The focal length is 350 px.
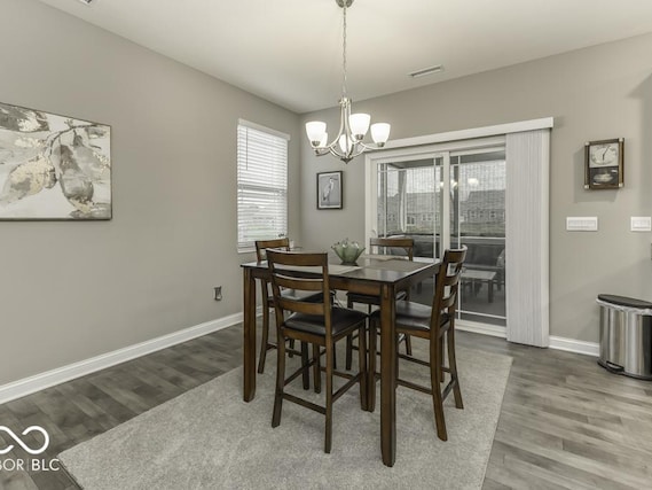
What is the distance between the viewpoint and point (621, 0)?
8.21 feet

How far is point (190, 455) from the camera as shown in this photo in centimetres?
181

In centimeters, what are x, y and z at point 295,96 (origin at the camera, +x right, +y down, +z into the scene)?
(-39, -186, 437)

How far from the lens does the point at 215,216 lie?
391 centimetres

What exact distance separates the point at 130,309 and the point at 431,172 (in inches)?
136

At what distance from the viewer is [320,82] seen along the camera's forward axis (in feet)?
12.8

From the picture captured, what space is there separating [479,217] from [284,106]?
9.48ft

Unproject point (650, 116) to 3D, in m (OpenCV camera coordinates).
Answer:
(2.69, -1.06, 2.92)

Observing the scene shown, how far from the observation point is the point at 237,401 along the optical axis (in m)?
2.35

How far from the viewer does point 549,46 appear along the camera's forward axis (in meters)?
3.15

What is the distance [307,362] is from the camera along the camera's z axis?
2422 millimetres

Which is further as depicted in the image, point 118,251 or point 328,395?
point 118,251

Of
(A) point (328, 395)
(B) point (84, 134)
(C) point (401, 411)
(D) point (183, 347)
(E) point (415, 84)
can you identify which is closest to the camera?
(A) point (328, 395)

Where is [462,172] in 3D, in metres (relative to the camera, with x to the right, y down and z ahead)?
(1.51, -0.80, 3.88)

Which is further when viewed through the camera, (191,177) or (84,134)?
(191,177)

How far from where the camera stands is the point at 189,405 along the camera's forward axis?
2.29 metres

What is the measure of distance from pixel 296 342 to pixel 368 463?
5.61 feet

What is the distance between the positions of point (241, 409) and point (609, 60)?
413cm

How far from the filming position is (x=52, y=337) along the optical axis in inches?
102

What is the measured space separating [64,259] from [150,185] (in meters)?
0.97

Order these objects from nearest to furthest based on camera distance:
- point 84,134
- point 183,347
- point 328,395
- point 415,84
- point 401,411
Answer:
point 328,395 → point 401,411 → point 84,134 → point 183,347 → point 415,84

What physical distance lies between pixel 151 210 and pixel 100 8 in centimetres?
159
